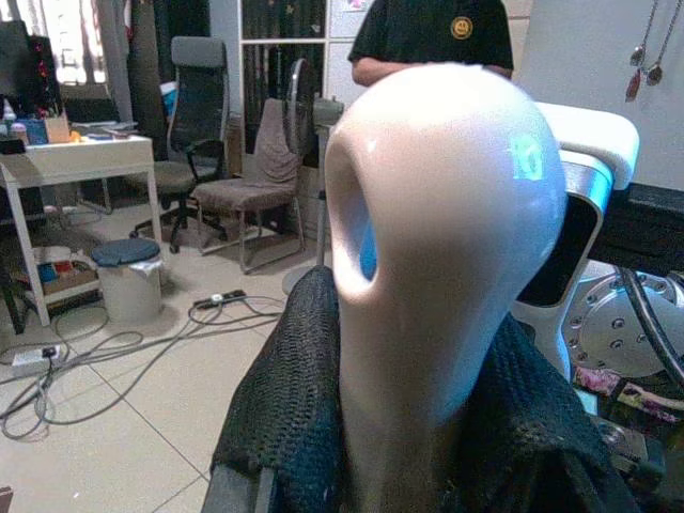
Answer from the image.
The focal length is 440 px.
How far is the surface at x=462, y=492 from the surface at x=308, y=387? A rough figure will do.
Approx. 3 centimetres
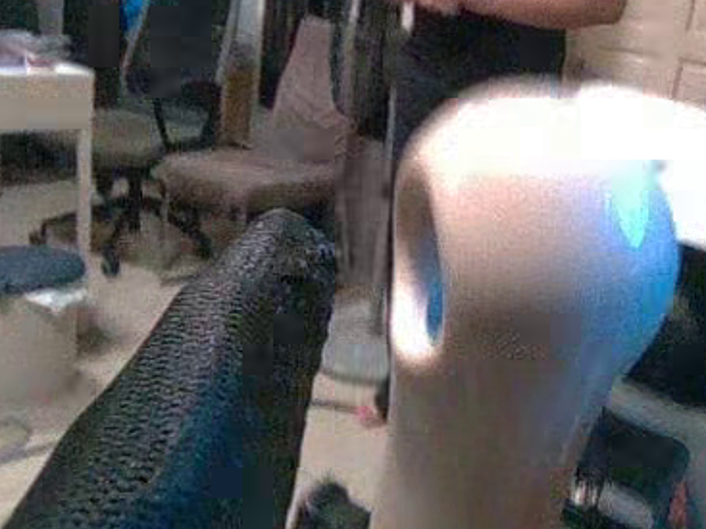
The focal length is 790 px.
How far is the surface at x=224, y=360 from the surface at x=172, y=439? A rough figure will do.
Approx. 1 centimetre
